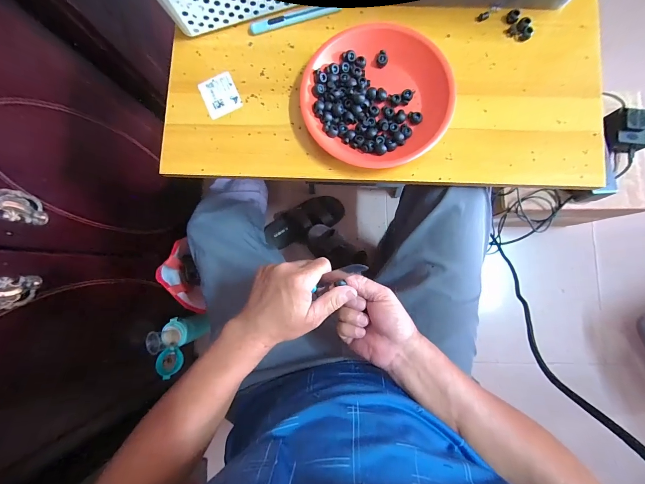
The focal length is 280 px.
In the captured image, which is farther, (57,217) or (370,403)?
(57,217)

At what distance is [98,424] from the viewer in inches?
20.04

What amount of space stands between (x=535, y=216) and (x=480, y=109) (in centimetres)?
38.2

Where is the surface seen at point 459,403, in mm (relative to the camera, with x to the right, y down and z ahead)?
(147, 173, 306)

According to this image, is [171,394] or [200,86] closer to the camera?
[171,394]

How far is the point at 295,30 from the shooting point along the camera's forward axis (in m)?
0.417

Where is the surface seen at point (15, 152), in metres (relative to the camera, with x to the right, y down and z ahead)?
(-0.423, -0.124, 0.392)

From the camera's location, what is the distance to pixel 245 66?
417mm

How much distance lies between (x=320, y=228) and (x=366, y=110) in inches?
17.81

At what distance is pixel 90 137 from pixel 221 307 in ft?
1.247

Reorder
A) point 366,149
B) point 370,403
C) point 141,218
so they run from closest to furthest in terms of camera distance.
point 370,403 → point 366,149 → point 141,218

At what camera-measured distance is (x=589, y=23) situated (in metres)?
0.394

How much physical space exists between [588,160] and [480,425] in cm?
35.6

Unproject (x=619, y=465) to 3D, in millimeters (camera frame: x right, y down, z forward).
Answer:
(855, 643, 817)

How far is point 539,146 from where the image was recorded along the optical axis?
14.90 inches

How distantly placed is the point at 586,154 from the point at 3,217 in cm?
76.8

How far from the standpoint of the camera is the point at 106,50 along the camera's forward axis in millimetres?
509

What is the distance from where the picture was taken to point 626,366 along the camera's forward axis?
812mm

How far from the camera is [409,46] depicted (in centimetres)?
38.1

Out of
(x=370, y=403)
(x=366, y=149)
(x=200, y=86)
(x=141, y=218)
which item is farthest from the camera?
(x=141, y=218)

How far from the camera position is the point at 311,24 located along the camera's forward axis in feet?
1.358

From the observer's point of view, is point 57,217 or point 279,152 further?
point 57,217

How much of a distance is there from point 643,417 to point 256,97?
1.287 m
